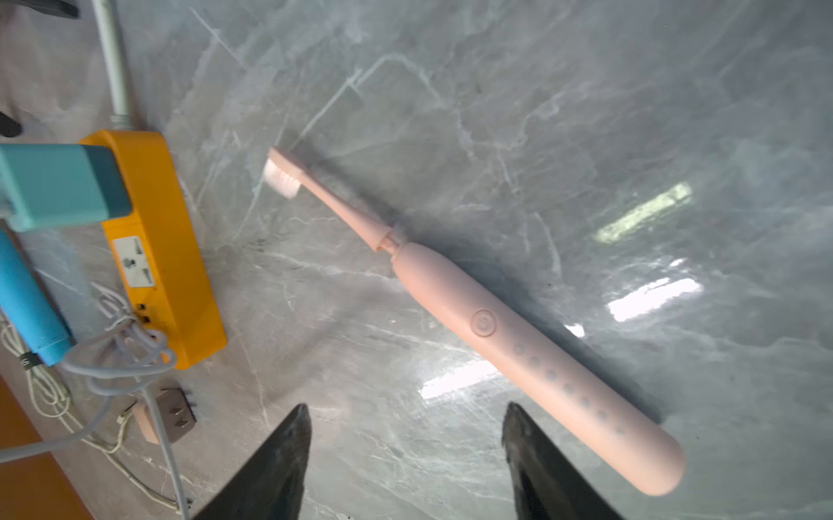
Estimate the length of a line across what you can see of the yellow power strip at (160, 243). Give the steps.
Real span ≈ 5.8 cm
Edge pixels: (113, 258), (194, 234)
Span in the image = √((194 − 113)² + (258 − 234)²) = 84 px
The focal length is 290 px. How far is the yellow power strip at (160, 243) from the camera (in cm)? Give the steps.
Depth = focal length × real span / span in the image = 290 × 5.8 / 84 = 20.0 cm
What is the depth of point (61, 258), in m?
0.320
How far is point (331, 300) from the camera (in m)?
0.184
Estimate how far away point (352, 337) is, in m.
0.185
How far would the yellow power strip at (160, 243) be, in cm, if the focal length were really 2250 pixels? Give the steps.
Depth = focal length × real span / span in the image = 2250 × 5.8 / 84 = 155.4 cm
